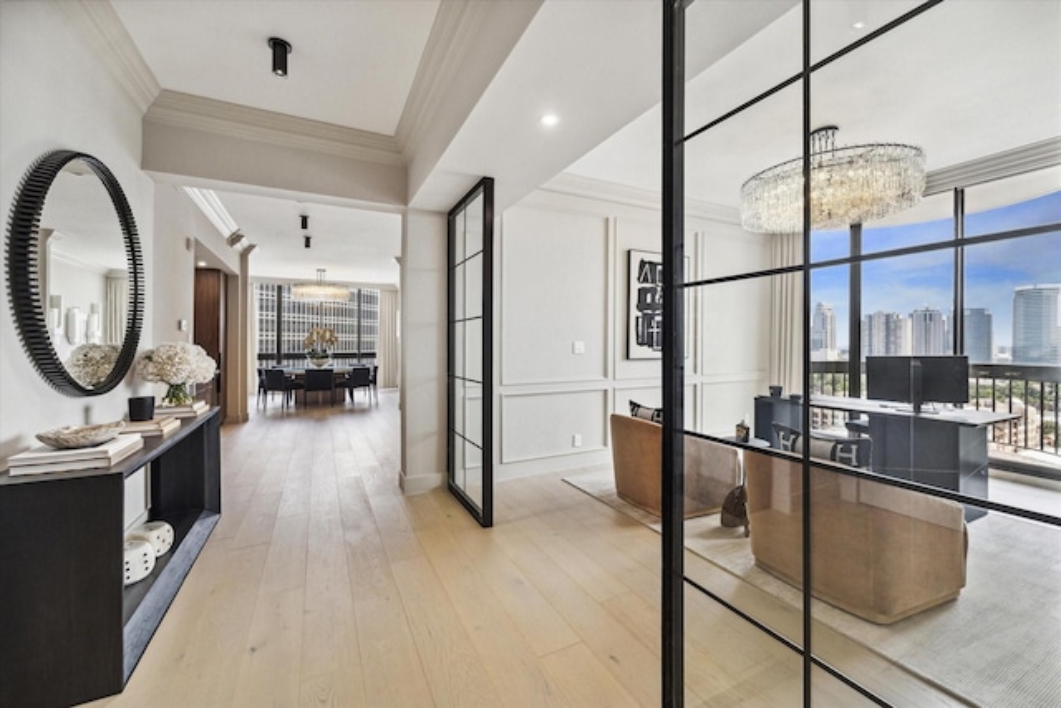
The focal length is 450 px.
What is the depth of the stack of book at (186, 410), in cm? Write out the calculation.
Opposite edges: (154, 414), (210, 407)
Physical span ≈ 35.2 cm
Span in pixels = √((210 - 154)² + (414 - 407)²) = 56 px
Distance = focal length × physical span / span in pixels = 450 × 35.2 / 56 = 282.9 cm
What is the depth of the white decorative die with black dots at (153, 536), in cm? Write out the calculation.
Opposite edges: (134, 526), (169, 550)
Physical span ≈ 22.4 cm
Span in pixels = √((169 - 134)² + (550 - 526)²) = 42 px
Distance = focal length × physical span / span in pixels = 450 × 22.4 / 42 = 240.0 cm
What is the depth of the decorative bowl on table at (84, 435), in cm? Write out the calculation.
Opposite edges: (35, 438), (122, 429)
Physical span ≈ 34.3 cm
Span in pixels = √((122 - 35)² + (438 - 429)²) = 87 px
Distance = focal length × physical span / span in pixels = 450 × 34.3 / 87 = 177.4 cm
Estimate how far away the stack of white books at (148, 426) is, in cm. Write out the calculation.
Opposite edges: (121, 429), (181, 425)
Physical span ≈ 30.8 cm
Span in pixels = √((181 - 121)² + (429 - 425)²) = 60 px
Distance = focal length × physical span / span in pixels = 450 × 30.8 / 60 = 231.0 cm
